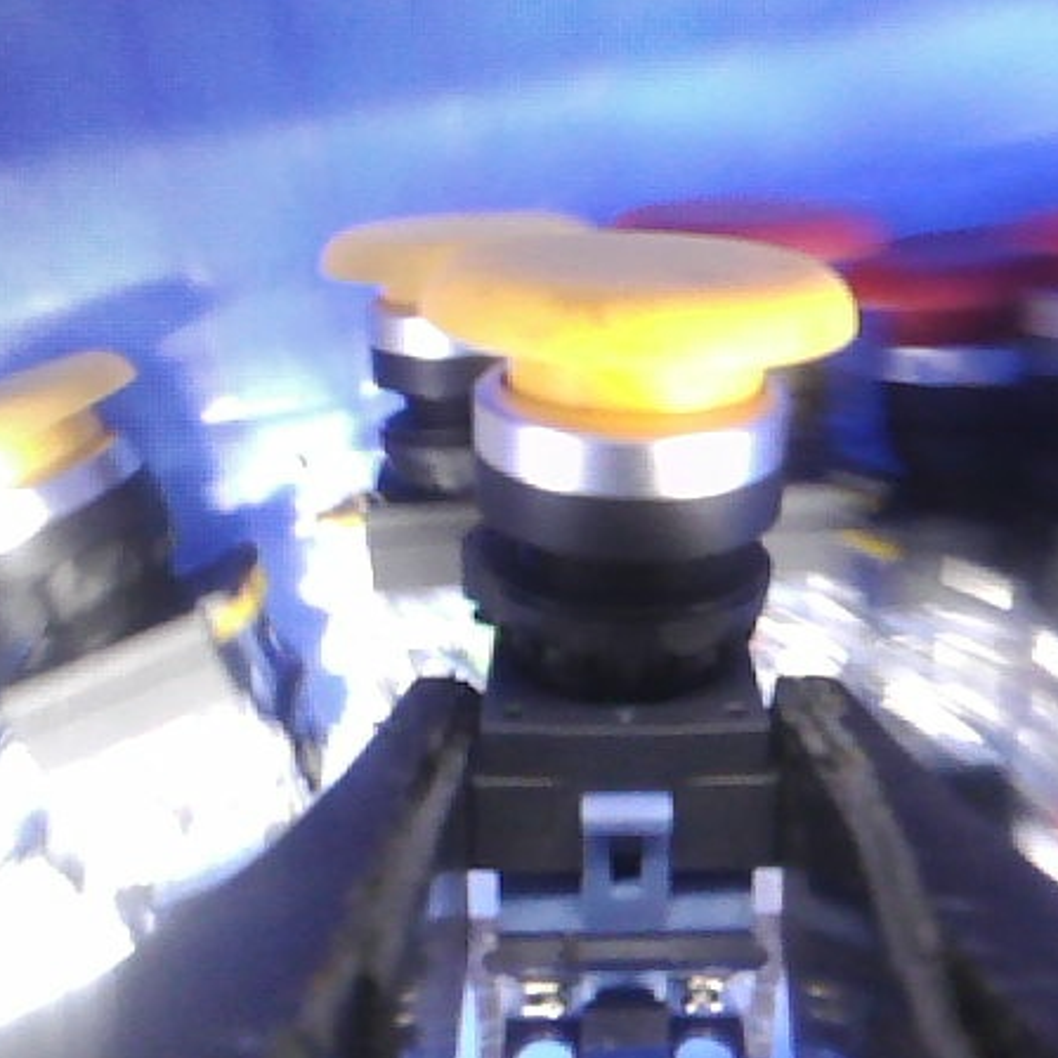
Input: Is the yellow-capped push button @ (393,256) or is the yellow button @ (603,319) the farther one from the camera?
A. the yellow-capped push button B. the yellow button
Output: A
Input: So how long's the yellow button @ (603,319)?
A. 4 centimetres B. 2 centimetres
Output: A
